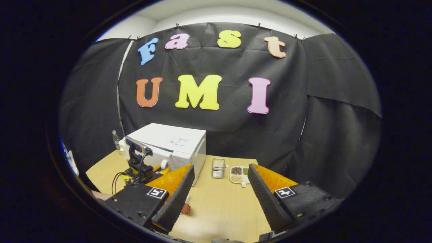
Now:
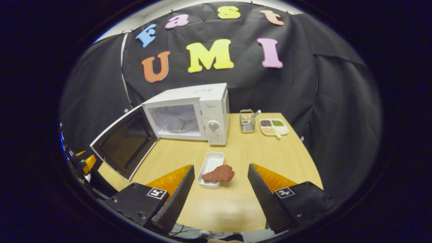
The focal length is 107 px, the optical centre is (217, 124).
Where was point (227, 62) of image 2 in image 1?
[214, 103]
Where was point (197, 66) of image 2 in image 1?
[184, 102]
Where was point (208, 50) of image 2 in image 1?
[198, 85]
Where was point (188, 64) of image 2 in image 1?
[176, 97]
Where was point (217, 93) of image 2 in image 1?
[190, 148]
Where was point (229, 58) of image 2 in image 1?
[216, 98]
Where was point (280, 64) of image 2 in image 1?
[266, 111]
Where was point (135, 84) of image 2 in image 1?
[127, 103]
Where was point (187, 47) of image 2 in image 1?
[179, 78]
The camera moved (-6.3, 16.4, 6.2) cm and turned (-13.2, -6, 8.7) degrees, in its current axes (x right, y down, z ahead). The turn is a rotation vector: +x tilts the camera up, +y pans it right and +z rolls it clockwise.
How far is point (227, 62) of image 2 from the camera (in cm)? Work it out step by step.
Same point in image 1: (214, 103)
Lens distortion: too large to triangulate
Estimated depth ~ 67.3 cm
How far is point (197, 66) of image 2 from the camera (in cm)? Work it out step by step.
Same point in image 1: (184, 102)
Lens distortion: too large to triangulate
Estimated depth ~ 72.2 cm
